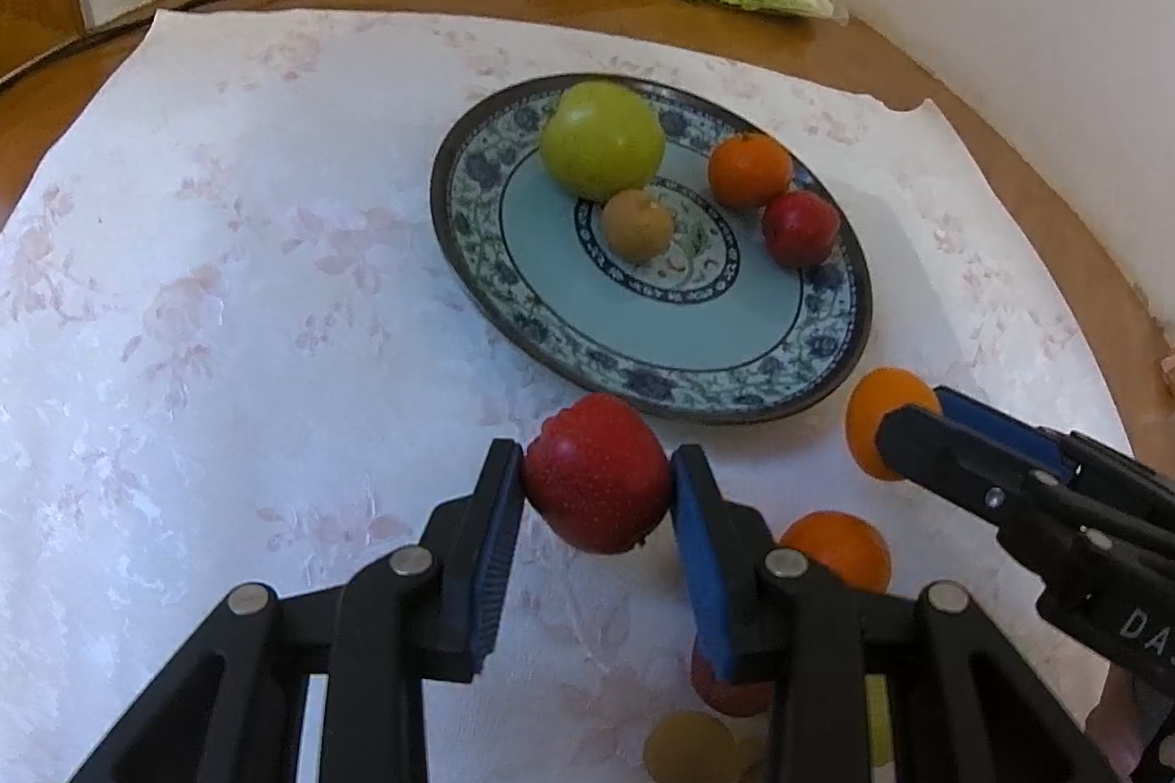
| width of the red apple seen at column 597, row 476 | 0.029 m. |
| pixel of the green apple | column 602, row 140 |
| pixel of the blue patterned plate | column 660, row 323 |
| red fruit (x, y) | column 801, row 229 |
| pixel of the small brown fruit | column 638, row 225 |
